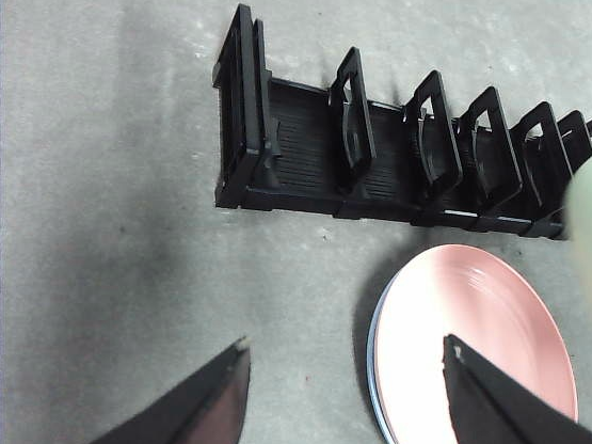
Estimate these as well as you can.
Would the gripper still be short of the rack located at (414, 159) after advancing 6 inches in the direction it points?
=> Yep
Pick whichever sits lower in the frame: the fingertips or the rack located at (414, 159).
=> The fingertips
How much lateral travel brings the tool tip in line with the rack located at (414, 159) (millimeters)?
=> 60 millimeters to the right
